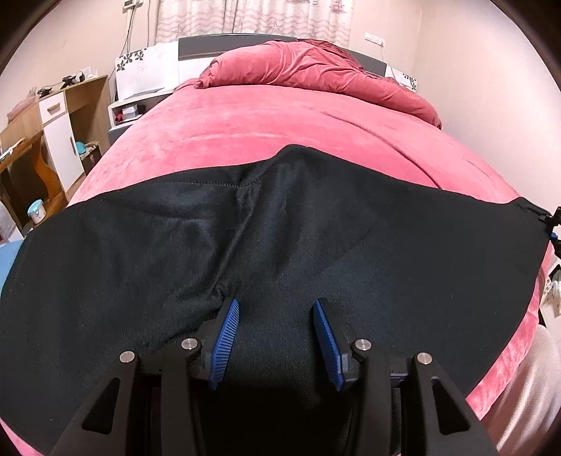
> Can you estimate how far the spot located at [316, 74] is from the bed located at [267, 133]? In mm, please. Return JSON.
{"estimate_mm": 920}
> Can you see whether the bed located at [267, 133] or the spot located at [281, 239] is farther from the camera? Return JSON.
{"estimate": "bed"}
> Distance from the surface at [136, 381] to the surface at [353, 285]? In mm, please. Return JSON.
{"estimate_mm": 121}
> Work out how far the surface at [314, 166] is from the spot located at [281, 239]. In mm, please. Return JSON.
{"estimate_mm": 79}
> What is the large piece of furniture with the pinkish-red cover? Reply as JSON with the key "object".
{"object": "bed"}
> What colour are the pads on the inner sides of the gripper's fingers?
The pads are blue.
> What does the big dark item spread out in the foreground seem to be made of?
It seems to be made of soft fabric.
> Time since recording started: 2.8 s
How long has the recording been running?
2.8 seconds
